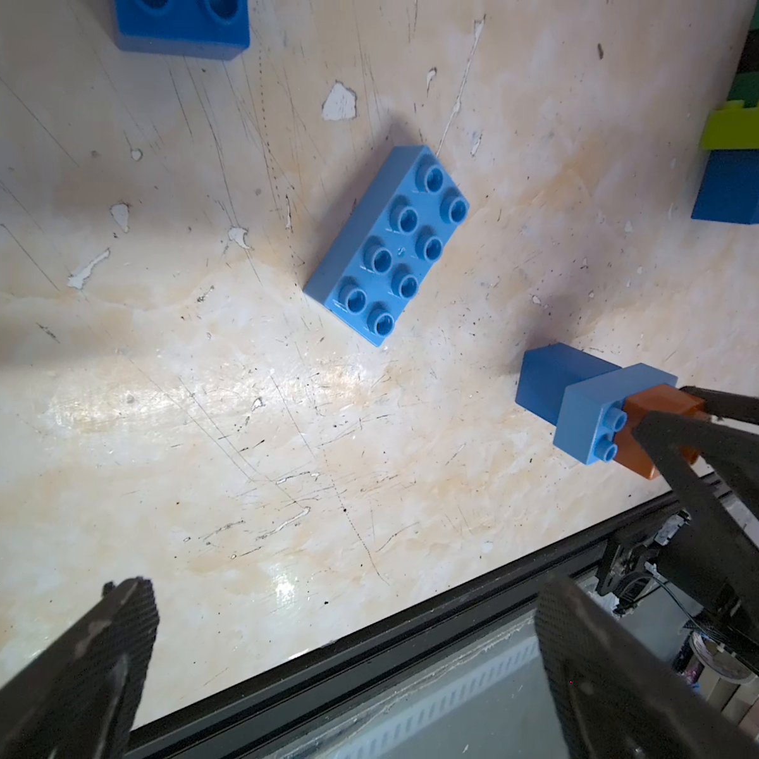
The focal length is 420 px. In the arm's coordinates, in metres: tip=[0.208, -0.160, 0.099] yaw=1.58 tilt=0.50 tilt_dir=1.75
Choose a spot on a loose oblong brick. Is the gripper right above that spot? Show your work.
Loose oblong brick: pixel (390, 246)
Spot straight below the gripper: (233, 419)
Gap right in the image ~ 0.058 m
Gap up in the image ~ 0.061 m
Image right, in the arm's axes = (cos(yaw), sin(yaw)) = (cos(1.58), sin(1.58)) = (-0.009, 1.000)
Image up, in the arm's axes = (-sin(yaw), cos(yaw)) = (-1.000, -0.009)
Move = gap right * image right + gap up * image up = 0.058 * (-0.009, 1.000) + 0.061 * (-1.000, -0.009) = (-0.062, 0.057) m
Goal = tip + move = (0.208, -0.160) + (-0.062, 0.057) = (0.146, -0.103) m
Length of the move = sqrt((-0.062)**2 + 0.057**2) = 0.084 m
Lined up (within 0.02 m)? 0.084 >= 0.02, so no
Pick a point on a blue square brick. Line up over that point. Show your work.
Blue square brick: pixel (183, 27)
Spot straight below the gripper: (233, 419)
Gap right in the image ~ -0.007 m
Gap up in the image ~ 0.115 m
Image right, in the arm's axes = (cos(yaw), sin(yaw)) = (cos(1.58), sin(1.58)) = (-0.009, 1.000)
Image up, in the arm's axes = (-sin(yaw), cos(yaw)) = (-1.000, -0.009)
Move = gap right * image right + gap up * image up = -0.007 * (-0.009, 1.000) + 0.115 * (-1.000, -0.009) = (-0.115, -0.008) m
Goal = tip + move = (0.208, -0.160) + (-0.115, -0.008) = (0.093, -0.168) m
Length of the move = sqrt((-0.115)**2 + (-0.008)**2) = 0.115 m
Lined up already (within 0.02 m)? 0.115 >= 0.02, so no
